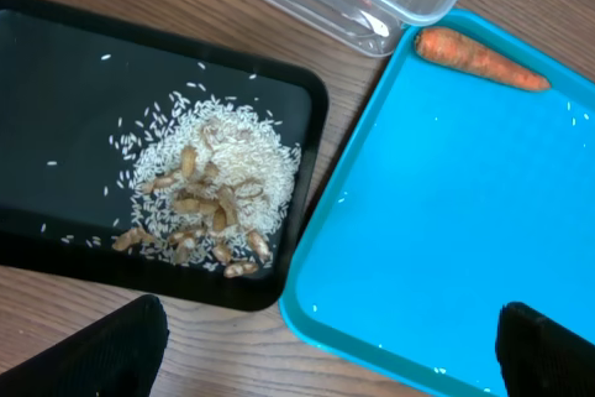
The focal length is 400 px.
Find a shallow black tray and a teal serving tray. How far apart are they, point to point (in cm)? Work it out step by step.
Shallow black tray: pixel (11, 74), depth ≈ 29.9 cm
Teal serving tray: pixel (530, 236), depth ≈ 36.1 cm
Gap in the image plane ≈ 44.0 cm
Depth gap = 36.1 - 29.9 = 6.2 cm
Straight-line distance = sqrt(gap in the image plane^2 + depth gap^2) = sqrt(44.0^2 + 6.2^2) = 44.4 cm
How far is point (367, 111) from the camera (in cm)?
31.7
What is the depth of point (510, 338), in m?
0.089
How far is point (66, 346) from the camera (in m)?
0.066
